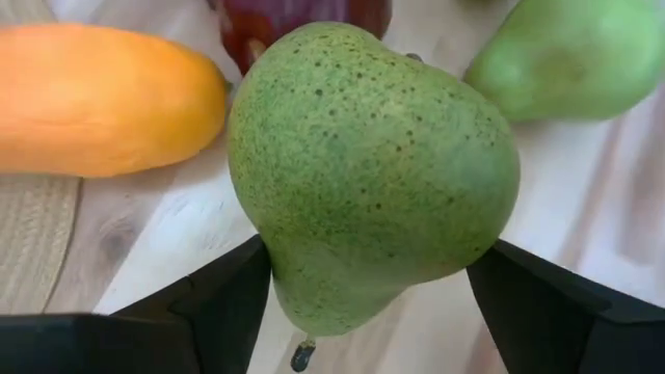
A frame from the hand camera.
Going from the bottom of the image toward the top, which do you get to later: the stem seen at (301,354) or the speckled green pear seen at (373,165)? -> the speckled green pear
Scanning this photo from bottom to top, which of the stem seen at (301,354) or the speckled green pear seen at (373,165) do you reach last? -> the speckled green pear
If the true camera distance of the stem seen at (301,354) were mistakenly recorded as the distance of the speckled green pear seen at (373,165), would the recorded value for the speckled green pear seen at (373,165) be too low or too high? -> too high
